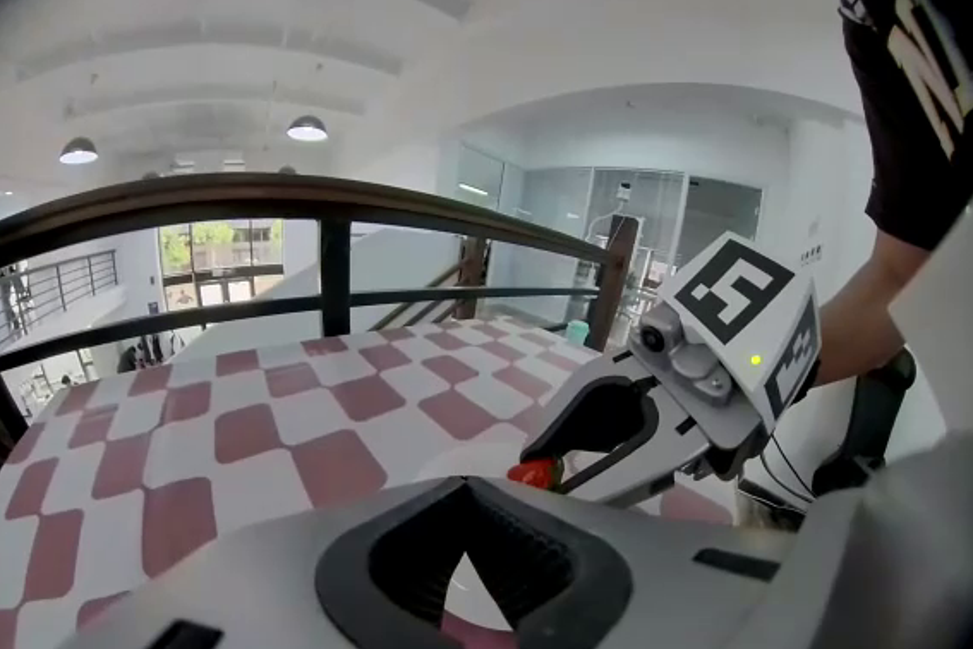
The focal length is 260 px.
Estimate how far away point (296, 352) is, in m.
0.38
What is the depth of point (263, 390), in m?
0.28
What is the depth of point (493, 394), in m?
0.35
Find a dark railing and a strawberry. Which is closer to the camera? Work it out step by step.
Dark railing: at (258, 201), depth ≈ 32.1 cm
Strawberry: at (532, 473), depth ≈ 15.1 cm
Depths: 15.1 < 32.1
Closer: strawberry
